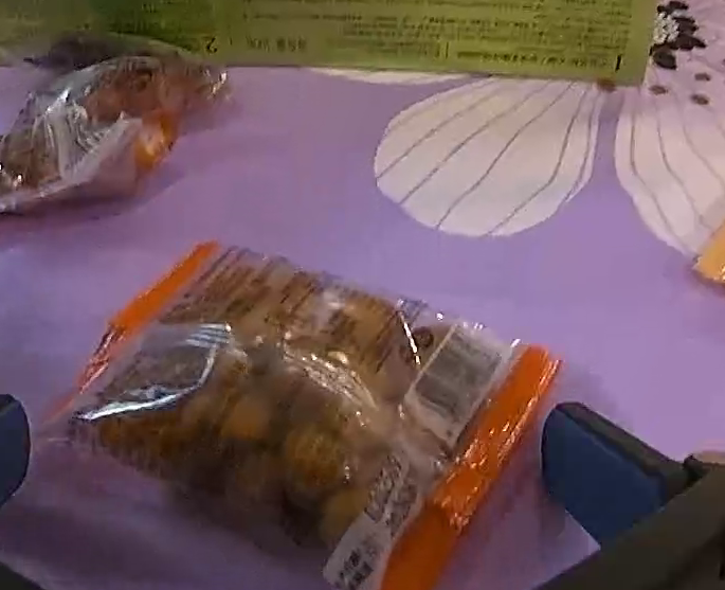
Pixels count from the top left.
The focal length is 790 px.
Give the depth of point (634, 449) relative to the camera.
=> 107mm from the camera.
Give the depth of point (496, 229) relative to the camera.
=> 201mm from the camera.
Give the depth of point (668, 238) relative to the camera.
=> 195mm from the camera.
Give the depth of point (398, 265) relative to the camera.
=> 194mm from the camera.
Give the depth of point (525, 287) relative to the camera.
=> 188mm from the camera.
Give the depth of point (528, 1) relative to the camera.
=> 225mm from the camera.
